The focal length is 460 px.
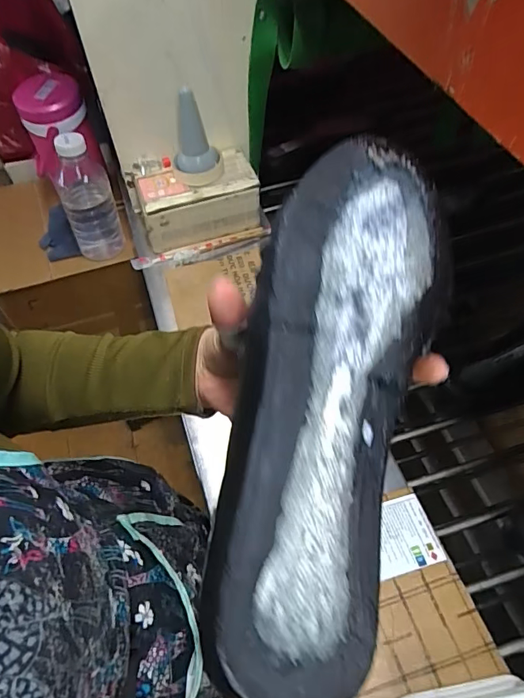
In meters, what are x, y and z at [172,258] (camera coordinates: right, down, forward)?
(-0.153, -0.152, 0.775)

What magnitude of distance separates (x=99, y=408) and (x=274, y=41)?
61.1 cm

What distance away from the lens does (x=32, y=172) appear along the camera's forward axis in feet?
3.456

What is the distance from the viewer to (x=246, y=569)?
160 millimetres

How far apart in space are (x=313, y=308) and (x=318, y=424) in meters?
0.049

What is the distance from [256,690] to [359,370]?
122 mm

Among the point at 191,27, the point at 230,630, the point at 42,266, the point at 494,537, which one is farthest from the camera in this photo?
the point at 42,266

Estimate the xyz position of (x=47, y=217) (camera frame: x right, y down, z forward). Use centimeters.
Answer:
(-45.4, -27.6, 95.4)

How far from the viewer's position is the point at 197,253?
78.8 cm

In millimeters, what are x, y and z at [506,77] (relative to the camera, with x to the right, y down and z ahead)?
(156, -174, 315)

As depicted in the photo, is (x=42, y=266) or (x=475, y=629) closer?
(x=475, y=629)

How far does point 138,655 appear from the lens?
0.314 metres

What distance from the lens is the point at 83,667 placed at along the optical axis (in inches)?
7.81

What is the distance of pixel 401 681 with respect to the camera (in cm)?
44.4

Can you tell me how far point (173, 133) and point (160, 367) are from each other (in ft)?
1.896

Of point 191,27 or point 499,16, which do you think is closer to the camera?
point 499,16

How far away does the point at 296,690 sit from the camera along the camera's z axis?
0.497 ft

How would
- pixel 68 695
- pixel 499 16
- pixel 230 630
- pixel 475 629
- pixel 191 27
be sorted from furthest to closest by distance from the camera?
pixel 191 27 → pixel 475 629 → pixel 499 16 → pixel 68 695 → pixel 230 630

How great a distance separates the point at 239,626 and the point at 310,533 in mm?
40

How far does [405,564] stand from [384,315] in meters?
0.394

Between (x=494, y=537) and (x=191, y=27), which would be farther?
(x=494, y=537)

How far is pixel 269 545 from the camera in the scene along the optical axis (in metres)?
0.165

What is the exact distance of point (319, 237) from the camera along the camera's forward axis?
0.213m
